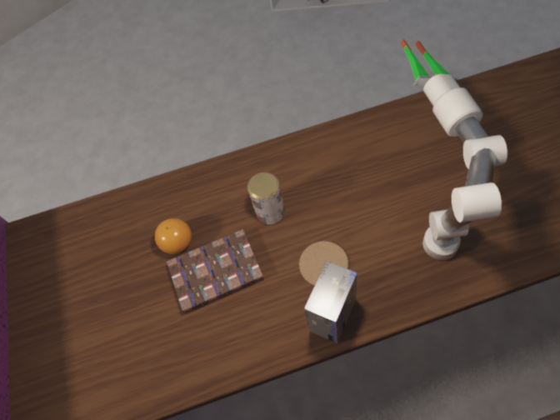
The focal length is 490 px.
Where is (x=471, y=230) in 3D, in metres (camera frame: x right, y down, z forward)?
(0.416, 0.044, 1.037)

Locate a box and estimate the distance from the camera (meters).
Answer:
[331,302], 0.846 meters

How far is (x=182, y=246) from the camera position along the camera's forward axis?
105.8 centimetres

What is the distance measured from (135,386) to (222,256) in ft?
1.000

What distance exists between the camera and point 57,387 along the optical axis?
3.234 ft

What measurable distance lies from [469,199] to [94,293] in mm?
796

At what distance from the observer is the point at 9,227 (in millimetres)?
1187

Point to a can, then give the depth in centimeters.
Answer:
[267, 197], 100.1 centimeters

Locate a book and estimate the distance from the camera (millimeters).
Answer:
(214, 272), 1039 millimeters

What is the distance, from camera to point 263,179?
102.0 cm

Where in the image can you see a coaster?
(318, 257)

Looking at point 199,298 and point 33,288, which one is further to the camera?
point 33,288

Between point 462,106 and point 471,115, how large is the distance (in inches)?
0.94

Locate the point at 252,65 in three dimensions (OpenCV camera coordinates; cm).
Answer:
(-14.0, -72.9, 246.3)

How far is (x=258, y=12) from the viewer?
265.4cm

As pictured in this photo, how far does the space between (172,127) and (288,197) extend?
134.8cm

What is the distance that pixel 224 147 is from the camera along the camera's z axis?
7.310 ft

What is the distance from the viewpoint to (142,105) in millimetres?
2416

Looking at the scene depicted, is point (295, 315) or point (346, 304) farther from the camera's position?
point (295, 315)

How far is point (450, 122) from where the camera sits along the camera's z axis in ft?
2.953
